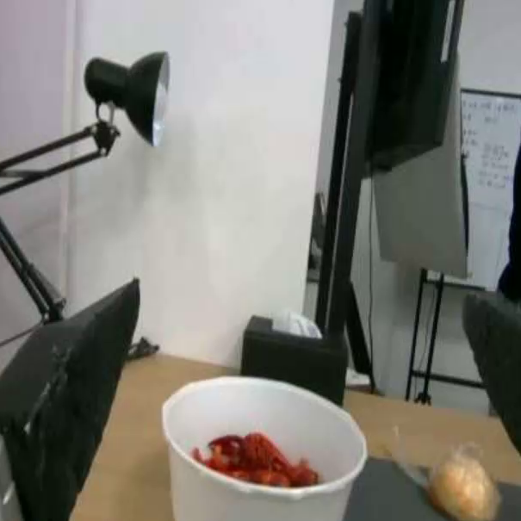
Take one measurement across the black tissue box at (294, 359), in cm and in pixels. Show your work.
Physical span: about 19.6 cm
Edge pixels: (242, 346), (345, 373)
Span in the image = sqrt((345 - 242)^2 + (373 - 346)^2) = 106 px
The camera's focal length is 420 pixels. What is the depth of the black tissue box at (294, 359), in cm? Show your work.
Distance = focal length * physical span / span in the image = 420 * 19.6 / 106 = 77.7 cm
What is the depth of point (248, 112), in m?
0.864
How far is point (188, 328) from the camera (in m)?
0.930
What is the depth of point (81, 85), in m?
0.880
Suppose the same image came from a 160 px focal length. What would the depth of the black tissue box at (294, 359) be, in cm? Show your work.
Distance = focal length * physical span / span in the image = 160 * 19.6 / 106 = 29.6 cm
